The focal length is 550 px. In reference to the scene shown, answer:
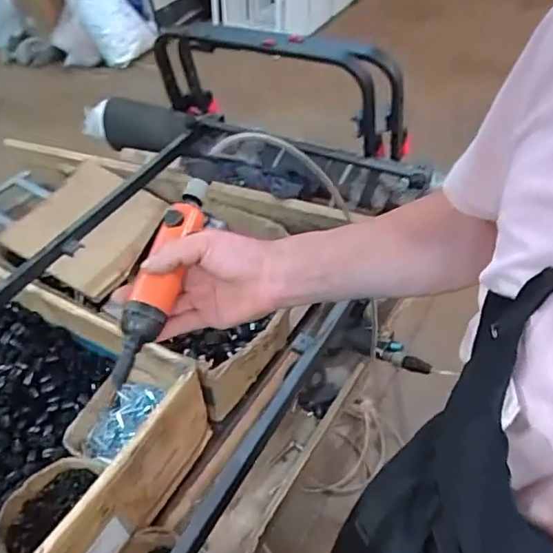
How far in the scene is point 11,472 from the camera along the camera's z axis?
0.81 meters

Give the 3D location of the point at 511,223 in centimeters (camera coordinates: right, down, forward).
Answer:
(14.3, -3.2, 34.1)

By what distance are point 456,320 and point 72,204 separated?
82.4 cm

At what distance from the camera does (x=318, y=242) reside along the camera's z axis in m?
0.53

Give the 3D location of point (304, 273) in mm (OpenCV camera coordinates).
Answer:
(26, -3, 518)

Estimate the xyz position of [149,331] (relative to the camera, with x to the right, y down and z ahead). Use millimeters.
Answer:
(-115, 50, 497)

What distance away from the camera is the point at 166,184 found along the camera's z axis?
1.10 metres

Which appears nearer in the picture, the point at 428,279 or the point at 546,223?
the point at 546,223

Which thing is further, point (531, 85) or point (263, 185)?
point (263, 185)

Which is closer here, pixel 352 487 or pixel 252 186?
pixel 252 186

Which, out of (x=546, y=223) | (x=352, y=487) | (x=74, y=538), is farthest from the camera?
(x=352, y=487)

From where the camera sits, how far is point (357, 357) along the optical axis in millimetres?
1009

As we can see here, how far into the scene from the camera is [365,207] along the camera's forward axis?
1003mm

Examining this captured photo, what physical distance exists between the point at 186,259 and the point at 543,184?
306 millimetres

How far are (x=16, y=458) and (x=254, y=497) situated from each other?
0.36 metres

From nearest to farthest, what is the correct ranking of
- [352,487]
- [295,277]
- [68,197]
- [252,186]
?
[295,277], [252,186], [68,197], [352,487]

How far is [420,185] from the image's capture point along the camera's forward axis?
0.92 m

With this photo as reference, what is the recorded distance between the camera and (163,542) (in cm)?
74.3

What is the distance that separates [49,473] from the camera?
0.77 metres

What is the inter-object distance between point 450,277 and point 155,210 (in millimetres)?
713

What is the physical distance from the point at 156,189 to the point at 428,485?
80.9cm

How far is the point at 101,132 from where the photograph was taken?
142.2cm

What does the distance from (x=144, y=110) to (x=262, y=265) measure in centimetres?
94.5
